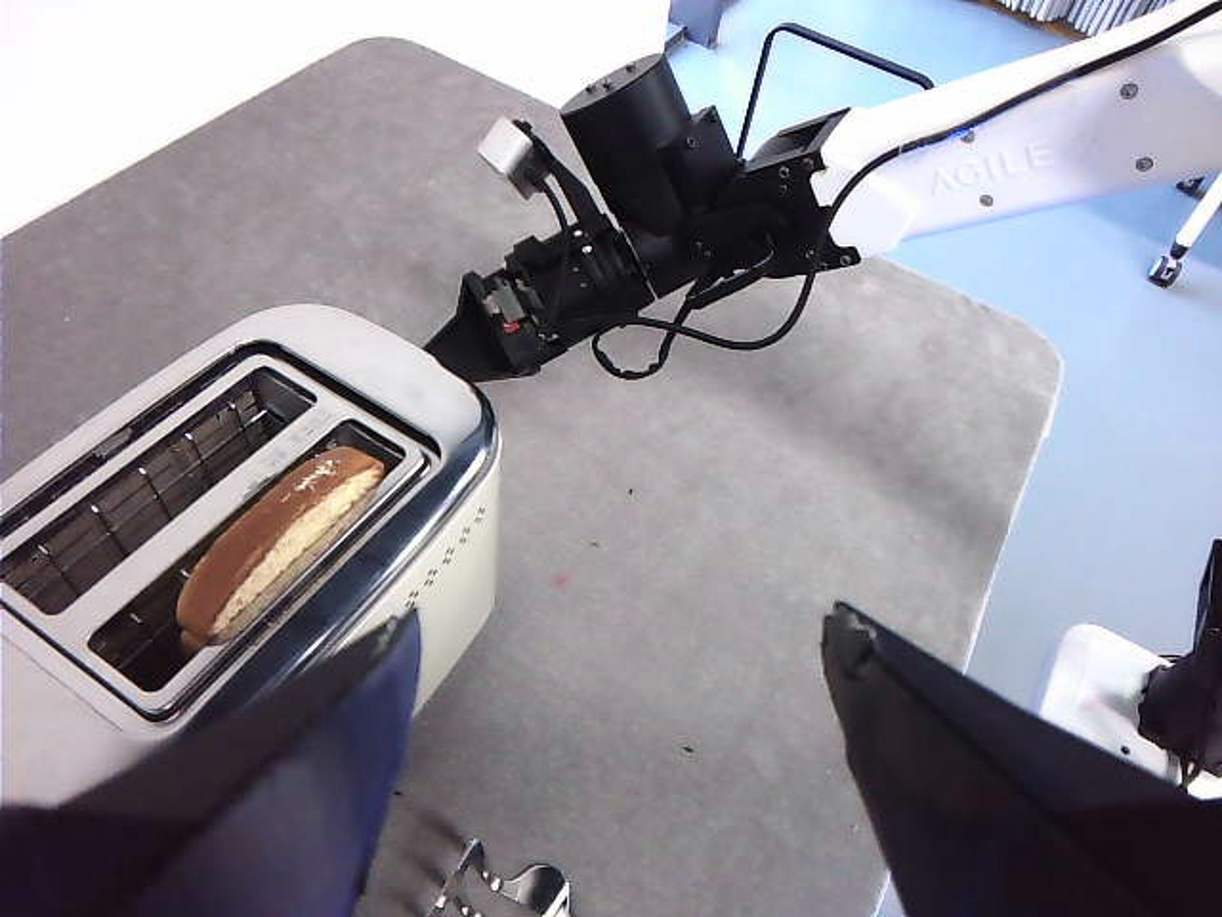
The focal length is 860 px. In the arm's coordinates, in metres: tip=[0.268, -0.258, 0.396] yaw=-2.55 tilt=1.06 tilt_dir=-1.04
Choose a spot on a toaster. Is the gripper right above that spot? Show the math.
Toaster: at (107, 520)
Where the gripper would land: below the image
Offset right in the image ≈ -0.209 m
Offset up in the image ≈ 0.164 m
Image right, in the arm's axes = (cos(yaw), sin(yaw)) = (cos(-2.55), sin(-2.55)) = (-0.830, -0.558)
Image up, in the arm's axes = (-sin(yaw), cos(yaw)) = (0.558, -0.830)
Move = offset right × image right + offset up × image up = -0.209 × (-0.830, -0.558) + 0.164 × (0.558, -0.830) = (0.265, -0.019) m
New position = tip + move = (0.268, -0.258) + (0.265, -0.019) = (0.533, -0.277) m
Distance to move = √(0.265² + (-0.019)²) = 0.266 m
Lined up (within 0.02 m)? 0.266 ≥ 0.02, so no
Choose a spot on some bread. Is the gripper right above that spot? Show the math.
Bread: at (319, 497)
Where the gripper would land: below the image
Offset right in the image ≈ -0.107 m
Offset up in the image ≈ 0.149 m
Image right, in the arm's axes = (cos(yaw), sin(yaw)) = (cos(-2.55), sin(-2.55)) = (-0.830, -0.558)
Image up, in the arm's axes = (-sin(yaw), cos(yaw)) = (0.558, -0.830)
Move = offset right × image right + offset up × image up = -0.107 × (-0.830, -0.558) + 0.149 × (0.558, -0.830) = (0.172, -0.064) m
New position = tip + move = (0.268, -0.258) + (0.172, -0.064) = (0.440, -0.322) m
Distance to move = √(0.172² + (-0.064)²) = 0.184 m
Lined up (within 0.02 m)? 0.184 ≥ 0.02, so no
